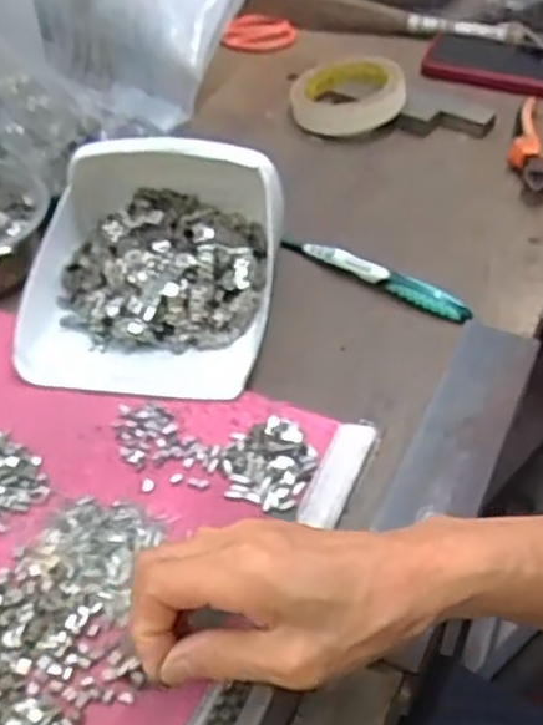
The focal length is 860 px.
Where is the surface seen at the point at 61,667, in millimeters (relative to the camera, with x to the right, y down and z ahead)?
(-97, 141, 392)

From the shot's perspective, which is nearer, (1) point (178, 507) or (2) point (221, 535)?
(2) point (221, 535)

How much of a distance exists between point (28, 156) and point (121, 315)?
0.168m

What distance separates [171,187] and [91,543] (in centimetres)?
27.6

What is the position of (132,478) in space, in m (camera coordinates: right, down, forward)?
(-0.077, 0.064, 0.470)

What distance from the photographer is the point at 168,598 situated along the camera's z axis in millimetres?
341

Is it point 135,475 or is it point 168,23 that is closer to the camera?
point 135,475

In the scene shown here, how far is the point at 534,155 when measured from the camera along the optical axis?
0.683m

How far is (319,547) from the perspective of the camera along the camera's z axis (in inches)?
13.58

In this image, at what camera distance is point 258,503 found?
0.457m

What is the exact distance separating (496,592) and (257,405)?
0.658 feet

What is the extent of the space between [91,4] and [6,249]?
1.011 ft

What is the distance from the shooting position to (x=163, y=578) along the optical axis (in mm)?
342

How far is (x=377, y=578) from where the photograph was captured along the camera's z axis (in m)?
0.336

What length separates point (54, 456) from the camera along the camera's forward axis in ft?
1.584

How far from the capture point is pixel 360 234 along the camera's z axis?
2.058 feet

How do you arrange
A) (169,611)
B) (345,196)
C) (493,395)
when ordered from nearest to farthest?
(169,611) < (493,395) < (345,196)

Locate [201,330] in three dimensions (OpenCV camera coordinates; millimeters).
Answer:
(-45, -20, 545)

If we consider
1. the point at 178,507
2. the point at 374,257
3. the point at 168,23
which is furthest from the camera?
the point at 168,23

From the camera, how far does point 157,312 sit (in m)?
0.547

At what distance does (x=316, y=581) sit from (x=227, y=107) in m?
0.550

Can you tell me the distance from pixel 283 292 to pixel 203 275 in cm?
6.6
